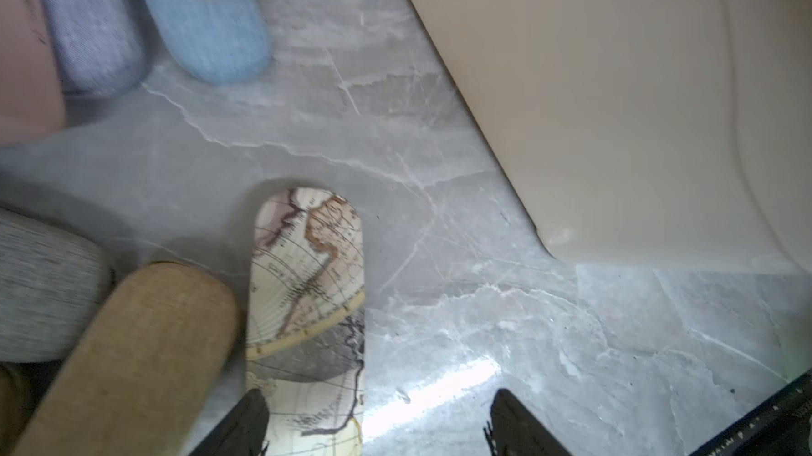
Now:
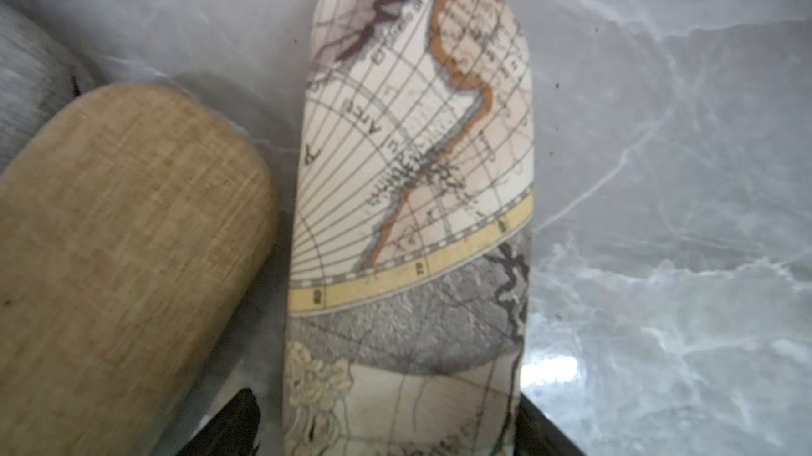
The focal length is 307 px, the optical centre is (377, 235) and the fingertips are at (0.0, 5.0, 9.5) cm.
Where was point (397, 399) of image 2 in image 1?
[297, 394]
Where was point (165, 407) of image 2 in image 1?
[191, 431]
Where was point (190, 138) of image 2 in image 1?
[193, 289]
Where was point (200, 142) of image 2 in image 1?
[198, 290]
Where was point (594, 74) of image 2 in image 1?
[395, 208]
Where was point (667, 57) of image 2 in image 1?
[427, 196]
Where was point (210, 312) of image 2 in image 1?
[211, 375]
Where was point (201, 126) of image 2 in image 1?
[197, 281]
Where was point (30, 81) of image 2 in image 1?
[93, 274]
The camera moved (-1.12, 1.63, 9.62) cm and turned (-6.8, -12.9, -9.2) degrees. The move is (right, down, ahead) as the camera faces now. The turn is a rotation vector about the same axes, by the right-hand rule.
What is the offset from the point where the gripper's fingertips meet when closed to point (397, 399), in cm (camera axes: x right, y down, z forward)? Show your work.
In image 1: (297, 394)
Lens distortion: small, but non-square pixels can throw off triangulation
Estimated depth: about 6.8 cm
Right of the camera: about 0.4 cm
Down from the camera: about 3.4 cm
Offset = (right, down, depth) - fingertips = (0.4, 3.4, 6.8) - (0.0, 5.0, 9.5) = (0.4, -1.6, -2.7) cm
Between the fingers? no
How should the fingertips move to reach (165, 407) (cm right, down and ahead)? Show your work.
In image 1: (191, 431)
Lens distortion: small
With the camera's turn undone = (191, 431) rotated by (6.8, 12.9, 9.2) degrees = (262, 345)
Disparity in x = 262 - 165 = 97 px
Pixels from centre = 262 - 377 = -115 px
Depth = (focal length * move right - pixels from centre * move ahead) / disparity = (307 * (-1.12) - (-115) * 9.62) / 97 = (-343.84 - (-1106.3)) / 97 = 762.46 / 97 = 7.9 cm
Right of the camera: about -5.5 cm
Down from the camera: about 4.2 cm
Offset = (right, down, depth) - fingertips = (-5.5, 4.2, 7.9) - (0.0, 5.0, 9.5) = (-5.5, -0.8, -1.6) cm
Between the fingers? no
